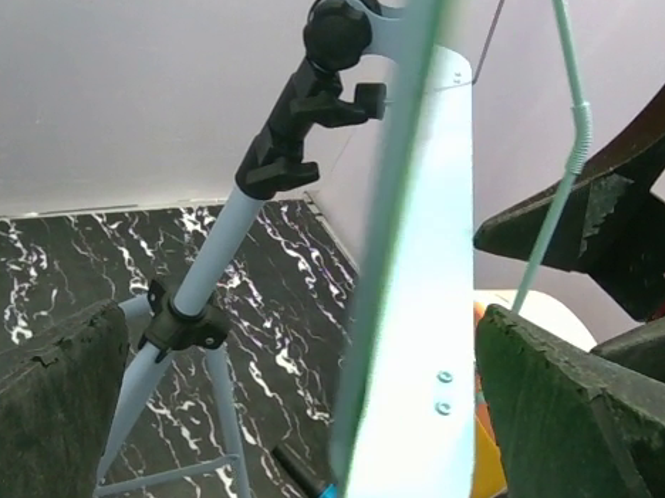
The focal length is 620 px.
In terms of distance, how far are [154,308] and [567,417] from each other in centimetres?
31.7

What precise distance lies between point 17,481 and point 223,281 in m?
0.77

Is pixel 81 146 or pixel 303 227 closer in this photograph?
pixel 81 146

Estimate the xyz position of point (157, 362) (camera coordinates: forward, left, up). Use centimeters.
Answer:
(38.2, 11.0, -7.1)

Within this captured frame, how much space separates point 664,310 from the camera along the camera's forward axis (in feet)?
0.91

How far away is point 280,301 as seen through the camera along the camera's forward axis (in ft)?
2.91

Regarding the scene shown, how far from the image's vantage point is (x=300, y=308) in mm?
898

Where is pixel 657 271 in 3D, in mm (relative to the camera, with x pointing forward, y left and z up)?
(281, -146, -10)

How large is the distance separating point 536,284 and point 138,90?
587mm

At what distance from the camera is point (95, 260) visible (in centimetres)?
76.4

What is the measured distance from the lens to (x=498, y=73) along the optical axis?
86.7 centimetres

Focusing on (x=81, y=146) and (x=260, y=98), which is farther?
(x=260, y=98)

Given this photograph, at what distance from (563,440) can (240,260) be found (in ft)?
2.70

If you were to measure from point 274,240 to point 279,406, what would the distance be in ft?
0.99

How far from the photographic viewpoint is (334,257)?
1.03 meters

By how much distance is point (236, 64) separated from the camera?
0.81m

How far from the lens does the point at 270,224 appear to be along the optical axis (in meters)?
1.00

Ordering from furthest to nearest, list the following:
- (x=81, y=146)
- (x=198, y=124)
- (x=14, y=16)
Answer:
(x=198, y=124)
(x=81, y=146)
(x=14, y=16)

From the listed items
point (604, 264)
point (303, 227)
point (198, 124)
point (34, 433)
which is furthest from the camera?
point (303, 227)

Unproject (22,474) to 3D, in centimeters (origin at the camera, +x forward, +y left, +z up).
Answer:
(9.3, 4.8, -3.5)

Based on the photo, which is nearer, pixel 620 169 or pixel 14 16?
pixel 620 169

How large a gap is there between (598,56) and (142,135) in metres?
0.59

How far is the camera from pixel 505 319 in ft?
0.43
